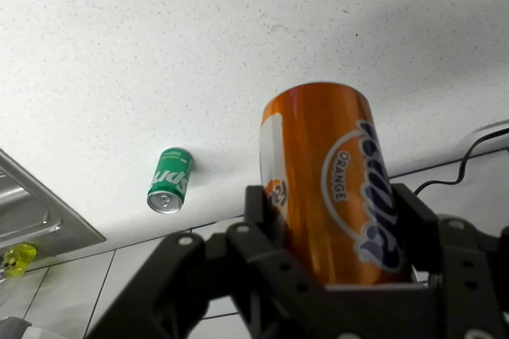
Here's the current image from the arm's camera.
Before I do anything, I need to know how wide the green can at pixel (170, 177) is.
approx. 5.3 centimeters
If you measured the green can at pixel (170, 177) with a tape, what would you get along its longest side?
approx. 11.1 centimeters
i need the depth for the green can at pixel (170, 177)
approx. 55.6 centimeters
